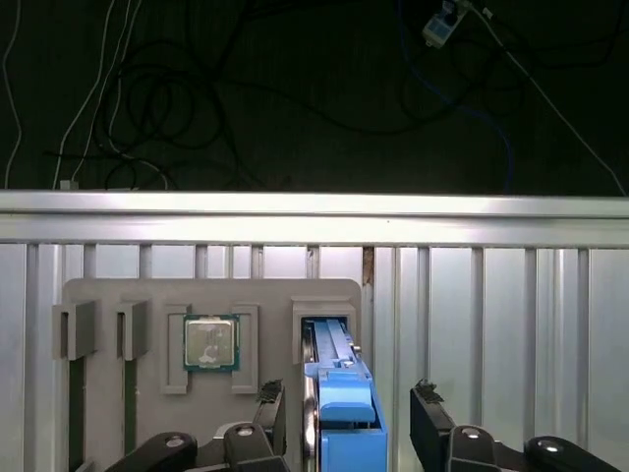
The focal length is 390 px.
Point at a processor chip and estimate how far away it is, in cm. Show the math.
Location: (210, 336)
Opposite edges: (184, 342), (238, 342)
Size in pixels = 238 - 184 = 54 px
Physical size ≈ 3.6 cm
Depth = focal length · physical size / size in pixels = 390 · 3.6 / 54 = 26.0 cm
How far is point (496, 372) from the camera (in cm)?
28.2
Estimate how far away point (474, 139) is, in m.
1.13
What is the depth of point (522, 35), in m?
1.13
